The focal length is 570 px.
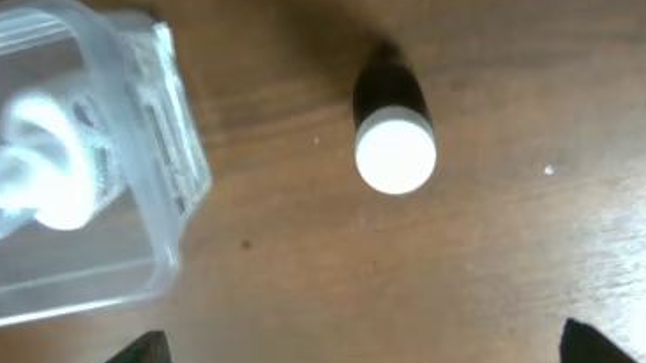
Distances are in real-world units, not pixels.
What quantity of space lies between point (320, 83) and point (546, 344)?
0.213 m

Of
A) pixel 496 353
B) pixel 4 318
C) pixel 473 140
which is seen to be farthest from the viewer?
pixel 496 353

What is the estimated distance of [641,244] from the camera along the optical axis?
324 mm

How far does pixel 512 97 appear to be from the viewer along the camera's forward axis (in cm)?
30.5

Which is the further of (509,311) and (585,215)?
(509,311)

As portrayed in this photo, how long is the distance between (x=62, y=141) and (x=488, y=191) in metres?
0.220

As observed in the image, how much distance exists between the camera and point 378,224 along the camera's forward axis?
0.340 m

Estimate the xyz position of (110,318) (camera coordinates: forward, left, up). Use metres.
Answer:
(0.384, 0.139, -0.089)

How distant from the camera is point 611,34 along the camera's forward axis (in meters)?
0.288

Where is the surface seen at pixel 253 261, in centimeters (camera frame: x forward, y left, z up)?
(35.7, 4.3, -4.9)

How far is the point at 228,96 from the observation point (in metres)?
0.324

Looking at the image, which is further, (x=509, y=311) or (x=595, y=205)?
(x=509, y=311)

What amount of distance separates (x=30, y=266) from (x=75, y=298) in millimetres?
122

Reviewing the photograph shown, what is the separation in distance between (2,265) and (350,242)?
0.227m

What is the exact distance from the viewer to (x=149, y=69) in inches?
10.66

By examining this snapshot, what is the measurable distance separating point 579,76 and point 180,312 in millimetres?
279

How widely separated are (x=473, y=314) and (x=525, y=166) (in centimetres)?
9.9

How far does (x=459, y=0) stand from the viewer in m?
0.291

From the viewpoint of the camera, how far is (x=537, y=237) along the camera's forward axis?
1.085 ft

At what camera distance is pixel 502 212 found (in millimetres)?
328

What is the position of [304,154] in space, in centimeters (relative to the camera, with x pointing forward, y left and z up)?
(33.0, 1.0, 1.6)

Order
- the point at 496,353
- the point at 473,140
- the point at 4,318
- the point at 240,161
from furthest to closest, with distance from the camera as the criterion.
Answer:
the point at 496,353, the point at 240,161, the point at 473,140, the point at 4,318

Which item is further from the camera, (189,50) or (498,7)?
(189,50)
